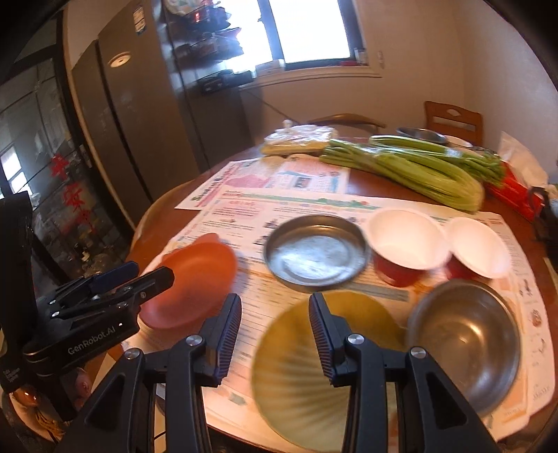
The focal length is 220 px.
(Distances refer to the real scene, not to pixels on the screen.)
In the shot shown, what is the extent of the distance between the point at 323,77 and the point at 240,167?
993 mm

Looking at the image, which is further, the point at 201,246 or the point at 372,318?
the point at 201,246

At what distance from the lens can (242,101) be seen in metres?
1.222

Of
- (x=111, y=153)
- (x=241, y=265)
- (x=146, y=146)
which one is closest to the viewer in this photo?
(x=241, y=265)

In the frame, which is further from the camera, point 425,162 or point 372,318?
point 425,162

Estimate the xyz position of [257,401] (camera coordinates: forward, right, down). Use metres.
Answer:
(0.141, -0.016, 0.129)

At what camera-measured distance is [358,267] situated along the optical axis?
0.821ft

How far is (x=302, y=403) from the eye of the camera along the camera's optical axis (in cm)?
15.0

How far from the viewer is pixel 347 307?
200mm

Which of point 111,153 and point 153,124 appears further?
point 111,153

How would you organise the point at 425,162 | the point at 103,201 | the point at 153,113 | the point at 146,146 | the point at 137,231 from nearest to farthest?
1. the point at 425,162
2. the point at 137,231
3. the point at 153,113
4. the point at 146,146
5. the point at 103,201

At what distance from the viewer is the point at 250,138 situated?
136.7cm

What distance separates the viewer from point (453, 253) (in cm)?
17.3

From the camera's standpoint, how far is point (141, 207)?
4.265 ft

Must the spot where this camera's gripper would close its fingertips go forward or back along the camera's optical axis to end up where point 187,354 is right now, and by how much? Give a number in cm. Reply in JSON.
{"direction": "back", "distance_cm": 6.2}

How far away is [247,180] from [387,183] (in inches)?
12.56

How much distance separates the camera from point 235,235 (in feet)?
1.154

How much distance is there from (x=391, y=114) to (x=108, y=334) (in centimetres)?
152.3

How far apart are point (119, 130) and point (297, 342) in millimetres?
1391

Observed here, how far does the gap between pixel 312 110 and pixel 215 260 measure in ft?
4.268

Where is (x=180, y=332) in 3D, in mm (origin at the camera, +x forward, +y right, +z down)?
(219, -114, 104)

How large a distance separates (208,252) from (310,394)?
23.2 cm

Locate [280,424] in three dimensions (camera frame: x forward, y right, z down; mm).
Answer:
(129, 3, 146)

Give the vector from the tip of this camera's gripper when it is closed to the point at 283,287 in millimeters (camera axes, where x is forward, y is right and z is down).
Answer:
(127, 7, 16)

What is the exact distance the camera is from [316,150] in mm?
533

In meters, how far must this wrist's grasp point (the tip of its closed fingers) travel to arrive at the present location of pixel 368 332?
0.113

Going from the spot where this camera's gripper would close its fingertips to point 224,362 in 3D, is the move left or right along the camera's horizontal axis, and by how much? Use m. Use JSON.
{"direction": "left", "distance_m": 0.022}
